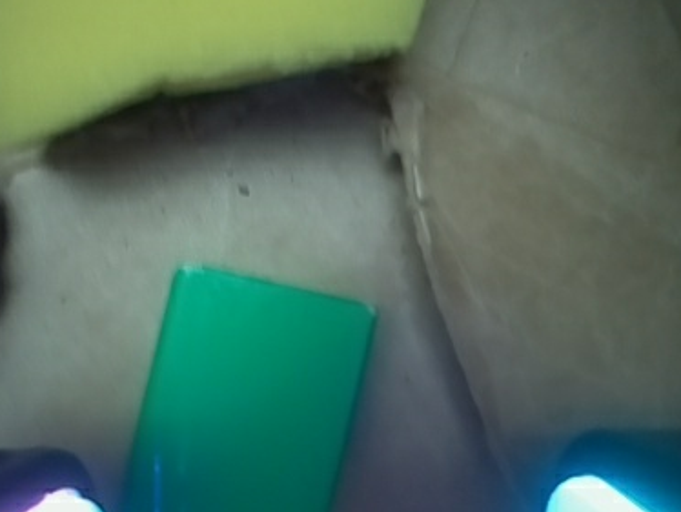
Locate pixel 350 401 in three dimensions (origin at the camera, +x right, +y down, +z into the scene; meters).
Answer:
(0.001, 0.020, 0.083)

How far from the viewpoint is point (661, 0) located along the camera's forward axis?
0.097 metres

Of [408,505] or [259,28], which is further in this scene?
[408,505]

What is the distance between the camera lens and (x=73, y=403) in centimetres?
9.1

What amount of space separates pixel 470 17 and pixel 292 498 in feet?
0.254

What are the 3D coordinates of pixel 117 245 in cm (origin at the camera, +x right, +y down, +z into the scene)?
(-3.5, -0.2, 9.3)

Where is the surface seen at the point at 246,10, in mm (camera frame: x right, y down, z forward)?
(-10, -25, 62)

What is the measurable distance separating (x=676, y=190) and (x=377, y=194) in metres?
0.048

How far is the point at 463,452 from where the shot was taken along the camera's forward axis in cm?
9.6

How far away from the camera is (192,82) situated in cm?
6.6

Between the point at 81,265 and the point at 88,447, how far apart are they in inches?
1.13

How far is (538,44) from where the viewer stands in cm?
9.7

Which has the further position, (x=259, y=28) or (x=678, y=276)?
(x=678, y=276)

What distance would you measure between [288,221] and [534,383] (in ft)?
0.150

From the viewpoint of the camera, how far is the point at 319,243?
0.313 feet

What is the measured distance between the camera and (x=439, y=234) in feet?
0.304

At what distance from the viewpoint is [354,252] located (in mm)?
96

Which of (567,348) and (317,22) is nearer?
(317,22)

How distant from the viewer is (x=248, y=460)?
0.266 feet

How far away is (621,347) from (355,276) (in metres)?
0.043
